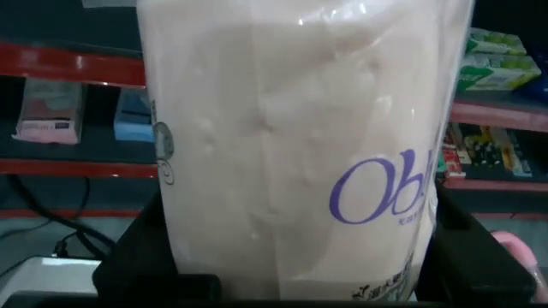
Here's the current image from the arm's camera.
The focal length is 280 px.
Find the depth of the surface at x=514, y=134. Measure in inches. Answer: Around 40.9 in
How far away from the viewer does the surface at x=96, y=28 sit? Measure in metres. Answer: Around 0.336 m
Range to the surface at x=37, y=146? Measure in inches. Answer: Around 25.7 in
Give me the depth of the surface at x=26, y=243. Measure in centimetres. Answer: Around 99.0 cm
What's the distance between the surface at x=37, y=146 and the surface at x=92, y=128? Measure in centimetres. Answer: Around 11.8 cm
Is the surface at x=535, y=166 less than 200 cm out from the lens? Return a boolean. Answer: True
